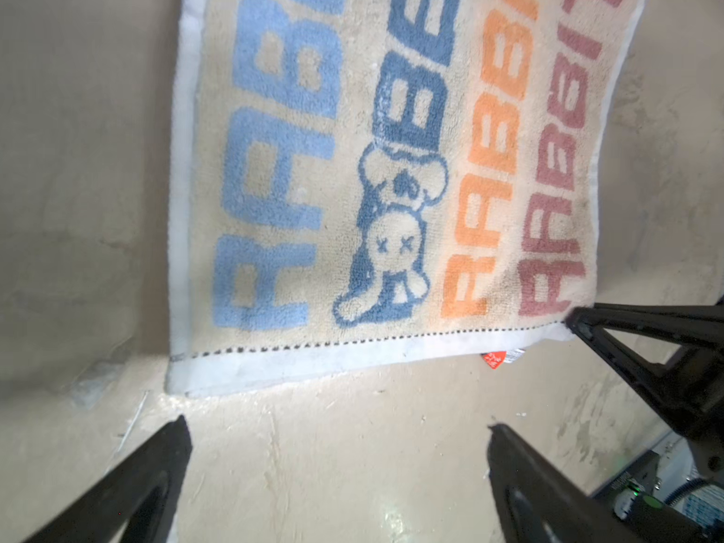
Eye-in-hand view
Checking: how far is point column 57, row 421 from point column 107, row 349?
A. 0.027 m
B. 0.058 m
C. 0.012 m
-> A
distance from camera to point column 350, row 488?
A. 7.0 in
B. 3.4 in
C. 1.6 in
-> A
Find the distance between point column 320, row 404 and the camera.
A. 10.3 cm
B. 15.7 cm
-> B
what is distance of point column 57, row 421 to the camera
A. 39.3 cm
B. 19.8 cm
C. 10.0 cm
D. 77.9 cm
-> C
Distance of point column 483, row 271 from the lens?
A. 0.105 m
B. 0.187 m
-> B
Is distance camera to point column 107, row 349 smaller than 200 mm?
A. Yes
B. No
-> A
